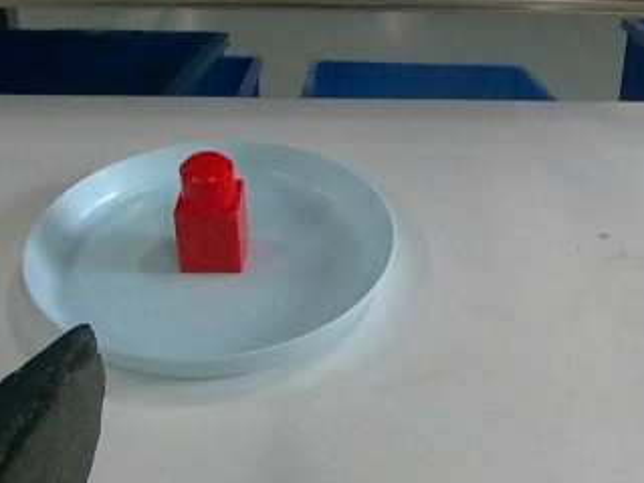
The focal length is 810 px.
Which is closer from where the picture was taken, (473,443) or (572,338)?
(473,443)

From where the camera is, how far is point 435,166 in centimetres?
50.0

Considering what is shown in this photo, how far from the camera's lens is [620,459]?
32.0 centimetres

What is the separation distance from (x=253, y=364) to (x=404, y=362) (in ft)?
0.222

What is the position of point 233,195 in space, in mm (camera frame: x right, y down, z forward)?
(-43, -23, 392)

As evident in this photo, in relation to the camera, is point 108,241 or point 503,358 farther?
point 108,241

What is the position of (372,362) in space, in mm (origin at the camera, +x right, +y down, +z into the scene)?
(23, 53, 363)

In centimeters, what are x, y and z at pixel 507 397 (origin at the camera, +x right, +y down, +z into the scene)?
(7.9, 6.6, 34.6)

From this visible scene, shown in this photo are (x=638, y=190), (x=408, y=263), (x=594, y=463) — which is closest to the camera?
(x=594, y=463)

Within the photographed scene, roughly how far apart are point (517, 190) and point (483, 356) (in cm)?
14.7

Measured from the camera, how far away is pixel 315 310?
0.386 m

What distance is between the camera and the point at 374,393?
13.74 inches

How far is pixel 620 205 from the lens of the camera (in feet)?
1.535

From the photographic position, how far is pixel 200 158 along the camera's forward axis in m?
0.392

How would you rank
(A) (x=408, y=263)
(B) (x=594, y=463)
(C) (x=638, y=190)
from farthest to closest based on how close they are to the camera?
(C) (x=638, y=190), (A) (x=408, y=263), (B) (x=594, y=463)

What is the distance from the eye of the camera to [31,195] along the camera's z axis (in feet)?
1.542

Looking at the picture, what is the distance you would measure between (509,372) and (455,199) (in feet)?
0.463

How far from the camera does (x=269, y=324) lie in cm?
37.9

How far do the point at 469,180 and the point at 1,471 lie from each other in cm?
42.9

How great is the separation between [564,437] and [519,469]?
26mm

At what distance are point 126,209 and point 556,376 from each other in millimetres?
243

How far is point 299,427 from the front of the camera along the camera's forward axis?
335 millimetres
